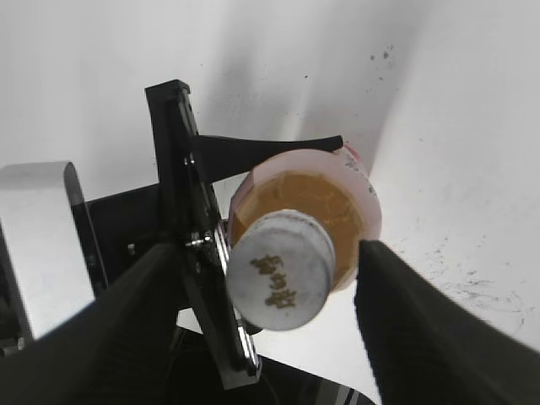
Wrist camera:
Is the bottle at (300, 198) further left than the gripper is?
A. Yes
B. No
B
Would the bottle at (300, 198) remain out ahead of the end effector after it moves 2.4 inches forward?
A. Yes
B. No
B
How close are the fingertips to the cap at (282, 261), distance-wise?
1.8 centimeters
